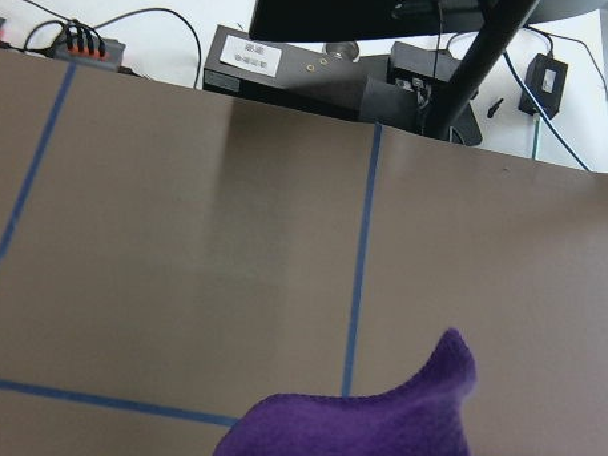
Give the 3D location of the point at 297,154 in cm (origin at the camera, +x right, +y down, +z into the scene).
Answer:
(-0.9, -9.2, 77.7)

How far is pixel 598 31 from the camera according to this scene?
1079 mm

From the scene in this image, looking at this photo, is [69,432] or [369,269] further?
[369,269]

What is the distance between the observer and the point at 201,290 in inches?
27.12

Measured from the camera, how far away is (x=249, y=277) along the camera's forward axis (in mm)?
705

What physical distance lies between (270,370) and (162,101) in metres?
0.360

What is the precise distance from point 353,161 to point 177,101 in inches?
9.28

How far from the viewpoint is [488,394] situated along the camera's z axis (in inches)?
27.76

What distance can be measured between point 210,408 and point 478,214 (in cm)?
40.9

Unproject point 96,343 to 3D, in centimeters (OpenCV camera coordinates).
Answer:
(-22.0, 12.3, 64.7)

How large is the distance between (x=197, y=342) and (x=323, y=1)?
16.53 inches

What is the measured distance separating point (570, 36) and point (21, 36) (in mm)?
887

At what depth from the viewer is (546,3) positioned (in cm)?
83.8

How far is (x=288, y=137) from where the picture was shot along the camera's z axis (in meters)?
0.784

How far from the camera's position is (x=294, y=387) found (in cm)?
66.9

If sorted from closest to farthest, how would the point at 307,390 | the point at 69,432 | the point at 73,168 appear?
the point at 69,432
the point at 307,390
the point at 73,168

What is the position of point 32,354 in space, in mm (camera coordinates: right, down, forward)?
(-281, 131, 631)

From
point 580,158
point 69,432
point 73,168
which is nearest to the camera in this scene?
point 69,432

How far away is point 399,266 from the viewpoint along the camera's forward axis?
744 millimetres

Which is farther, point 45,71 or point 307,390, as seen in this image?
point 45,71

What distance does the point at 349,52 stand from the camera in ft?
3.108

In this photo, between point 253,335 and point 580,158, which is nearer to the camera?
point 253,335

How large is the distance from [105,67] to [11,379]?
0.463m
